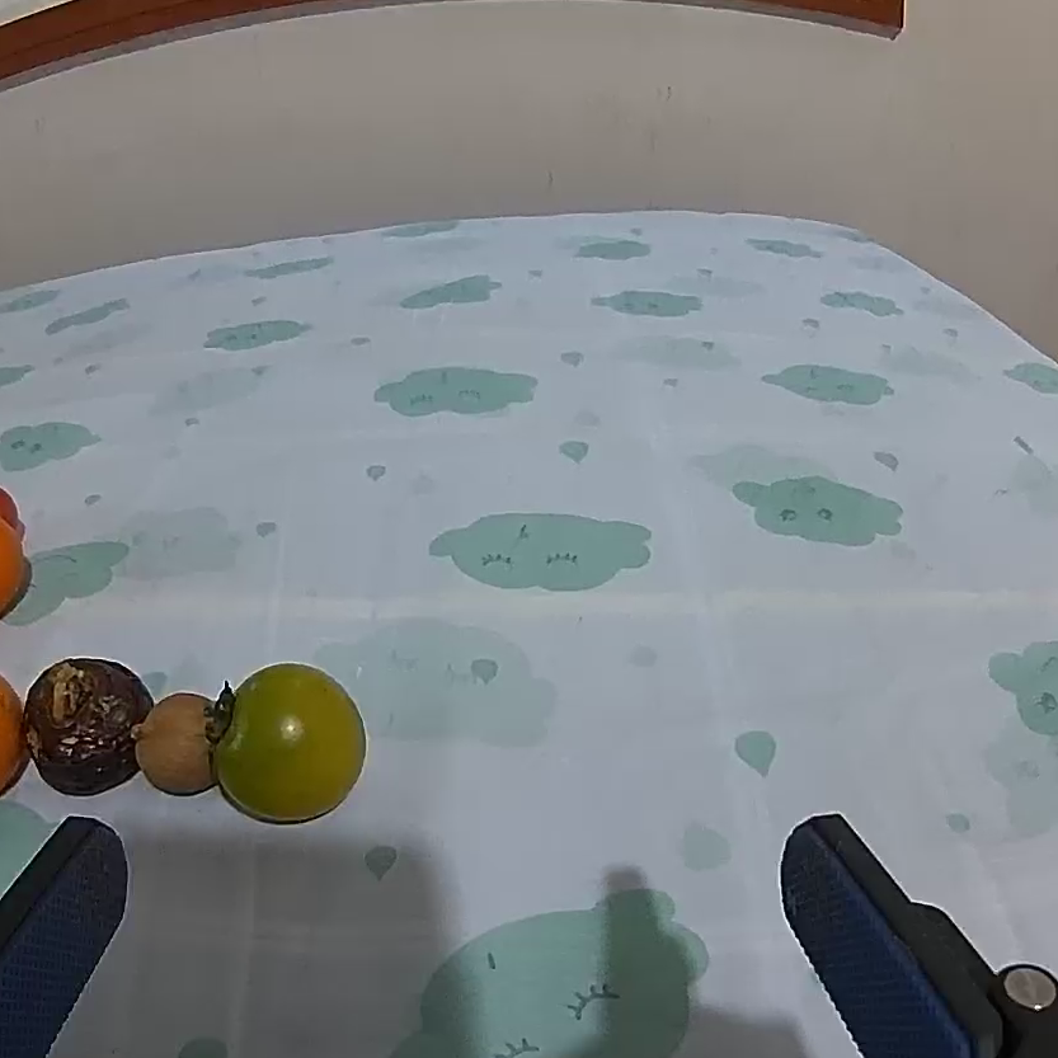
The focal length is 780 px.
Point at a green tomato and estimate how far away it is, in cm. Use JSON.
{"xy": [294, 744], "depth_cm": 16.5}
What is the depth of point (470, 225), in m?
0.593
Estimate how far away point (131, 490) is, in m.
0.305
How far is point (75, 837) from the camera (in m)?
0.094
